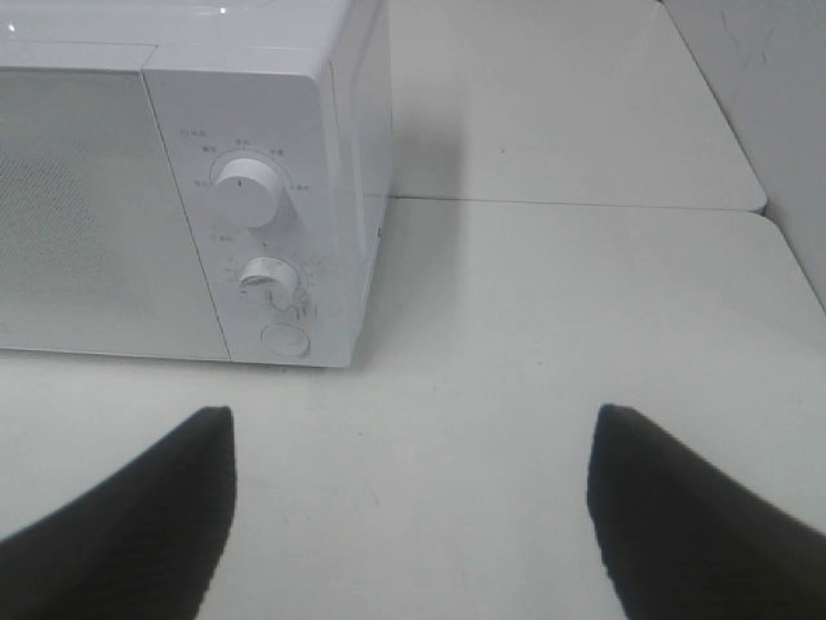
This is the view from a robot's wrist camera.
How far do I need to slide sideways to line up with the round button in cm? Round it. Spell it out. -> Left: nine centimetres.
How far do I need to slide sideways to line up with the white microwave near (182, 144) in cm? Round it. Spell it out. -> Left: twelve centimetres.
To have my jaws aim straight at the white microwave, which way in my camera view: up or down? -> Up.
